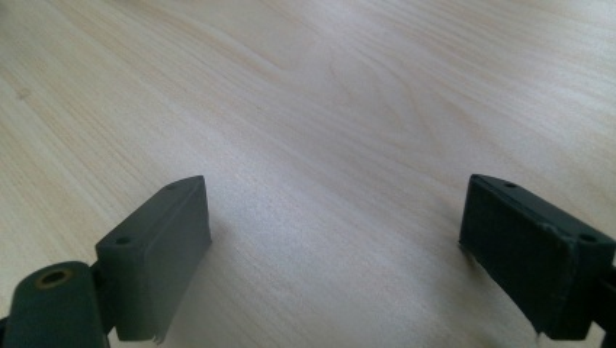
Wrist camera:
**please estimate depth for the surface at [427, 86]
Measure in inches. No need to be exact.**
5 in

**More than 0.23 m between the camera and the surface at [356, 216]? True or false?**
False

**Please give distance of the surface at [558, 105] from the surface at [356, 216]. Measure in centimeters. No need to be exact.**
10 cm

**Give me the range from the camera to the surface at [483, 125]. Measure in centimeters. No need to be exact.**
12 cm

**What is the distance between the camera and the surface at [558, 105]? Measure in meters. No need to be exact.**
0.13 m

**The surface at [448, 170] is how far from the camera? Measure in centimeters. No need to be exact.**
11 cm

